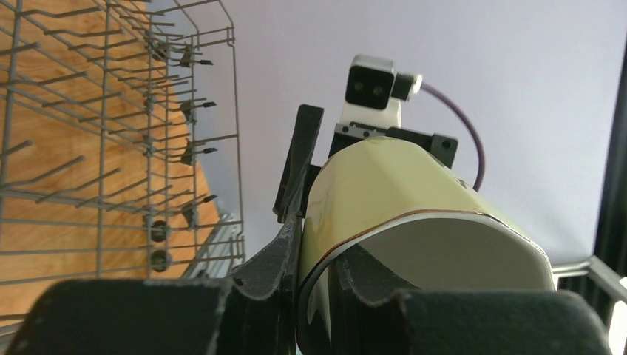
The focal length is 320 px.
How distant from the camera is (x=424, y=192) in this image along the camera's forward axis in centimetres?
10.0

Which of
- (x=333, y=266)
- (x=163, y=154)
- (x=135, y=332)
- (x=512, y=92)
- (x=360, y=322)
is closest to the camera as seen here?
(x=135, y=332)

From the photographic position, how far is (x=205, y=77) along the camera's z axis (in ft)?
2.354

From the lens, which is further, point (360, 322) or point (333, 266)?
point (333, 266)

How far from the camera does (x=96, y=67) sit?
462 mm

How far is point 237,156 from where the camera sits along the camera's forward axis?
75.7 cm

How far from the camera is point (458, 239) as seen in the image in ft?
0.438

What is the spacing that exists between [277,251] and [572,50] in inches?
33.08

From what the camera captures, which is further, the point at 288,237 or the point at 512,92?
the point at 512,92

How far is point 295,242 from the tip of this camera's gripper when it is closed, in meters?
0.045

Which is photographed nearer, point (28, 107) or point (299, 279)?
point (299, 279)

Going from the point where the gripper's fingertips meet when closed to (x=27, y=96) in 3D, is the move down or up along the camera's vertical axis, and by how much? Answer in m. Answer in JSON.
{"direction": "up", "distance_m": 0.104}

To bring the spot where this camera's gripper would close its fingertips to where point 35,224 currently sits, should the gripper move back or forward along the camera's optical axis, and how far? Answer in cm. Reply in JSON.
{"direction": "forward", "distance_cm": 19.2}

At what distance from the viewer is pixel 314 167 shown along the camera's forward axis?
0.287 metres

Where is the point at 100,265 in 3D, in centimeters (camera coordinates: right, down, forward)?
(-26.8, 10.3, 38.6)

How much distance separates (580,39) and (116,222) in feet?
3.038

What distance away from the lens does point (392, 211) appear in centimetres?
9.2

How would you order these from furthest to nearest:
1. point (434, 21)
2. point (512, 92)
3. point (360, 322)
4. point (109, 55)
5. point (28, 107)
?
point (512, 92) → point (434, 21) → point (109, 55) → point (28, 107) → point (360, 322)

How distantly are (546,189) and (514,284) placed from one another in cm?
83.4

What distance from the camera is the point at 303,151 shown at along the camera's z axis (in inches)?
10.35

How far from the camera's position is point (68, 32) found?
0.362 m

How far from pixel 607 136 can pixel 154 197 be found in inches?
38.36

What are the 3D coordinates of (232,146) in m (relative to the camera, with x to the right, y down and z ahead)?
(-0.212, -0.083, 0.782)

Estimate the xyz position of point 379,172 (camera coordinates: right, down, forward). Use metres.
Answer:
(0.023, -0.003, 0.120)

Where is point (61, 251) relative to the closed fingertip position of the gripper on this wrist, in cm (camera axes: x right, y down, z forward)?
(-29.1, 6.3, 20.9)

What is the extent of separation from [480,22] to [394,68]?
0.500 metres

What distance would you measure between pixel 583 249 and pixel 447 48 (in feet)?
2.201
